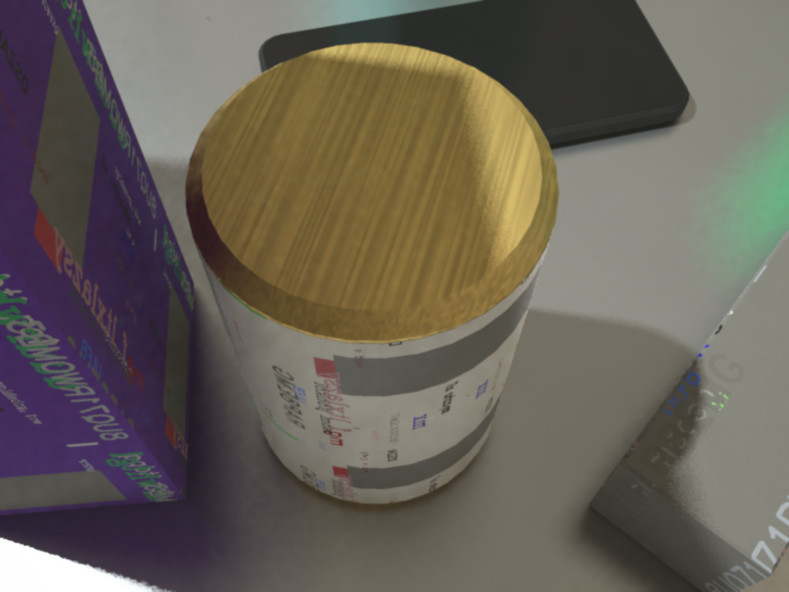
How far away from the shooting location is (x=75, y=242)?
0.155 m

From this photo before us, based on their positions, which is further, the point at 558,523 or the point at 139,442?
the point at 558,523

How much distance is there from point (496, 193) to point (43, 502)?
0.514ft

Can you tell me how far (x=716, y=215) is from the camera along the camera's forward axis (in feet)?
0.945

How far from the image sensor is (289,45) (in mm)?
317

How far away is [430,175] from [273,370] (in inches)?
2.02

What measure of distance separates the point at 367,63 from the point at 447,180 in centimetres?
3.5

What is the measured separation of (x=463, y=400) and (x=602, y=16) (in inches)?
8.34

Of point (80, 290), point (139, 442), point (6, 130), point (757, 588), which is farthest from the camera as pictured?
point (757, 588)

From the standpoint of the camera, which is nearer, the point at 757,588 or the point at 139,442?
the point at 139,442

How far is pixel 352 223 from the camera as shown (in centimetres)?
15.0

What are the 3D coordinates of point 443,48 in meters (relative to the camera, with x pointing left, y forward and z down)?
(-0.019, 0.317, -0.097)

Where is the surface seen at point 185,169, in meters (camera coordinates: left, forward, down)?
(0.076, 0.296, -0.046)

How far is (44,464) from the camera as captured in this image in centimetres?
20.0

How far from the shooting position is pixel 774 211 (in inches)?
11.39

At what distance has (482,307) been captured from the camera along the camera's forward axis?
0.478ft

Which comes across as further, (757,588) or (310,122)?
(757,588)

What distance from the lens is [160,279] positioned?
8.78 inches

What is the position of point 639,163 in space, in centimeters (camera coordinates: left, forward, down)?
(-9.1, 30.0, -4.9)

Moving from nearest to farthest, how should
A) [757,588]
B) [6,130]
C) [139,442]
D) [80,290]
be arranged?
[6,130]
[80,290]
[139,442]
[757,588]

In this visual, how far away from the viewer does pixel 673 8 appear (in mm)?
342

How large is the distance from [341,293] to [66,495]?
12.5cm

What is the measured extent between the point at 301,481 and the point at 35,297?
122mm
